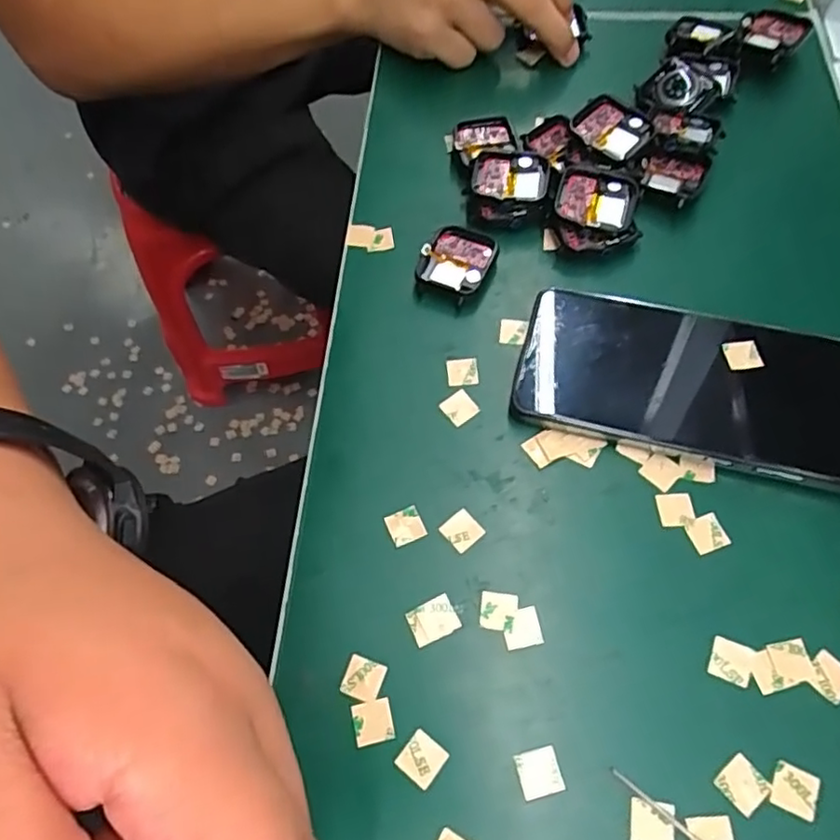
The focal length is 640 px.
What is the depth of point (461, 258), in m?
0.34
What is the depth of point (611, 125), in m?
0.36
